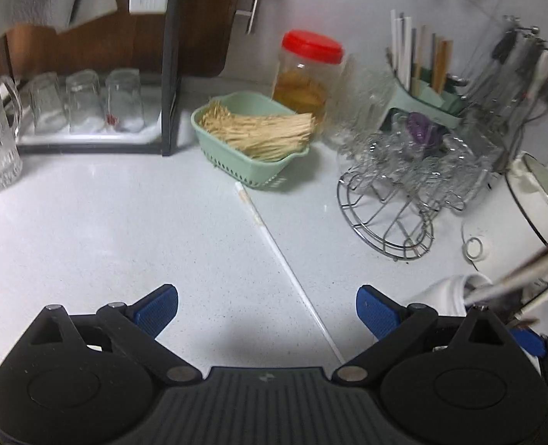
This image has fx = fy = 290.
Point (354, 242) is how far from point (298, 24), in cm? 34.7 cm
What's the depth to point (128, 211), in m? 0.300 m
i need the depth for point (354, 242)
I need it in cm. 35.8 cm
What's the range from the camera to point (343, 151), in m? 0.467 m
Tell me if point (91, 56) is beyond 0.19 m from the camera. yes
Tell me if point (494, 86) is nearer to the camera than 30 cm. no
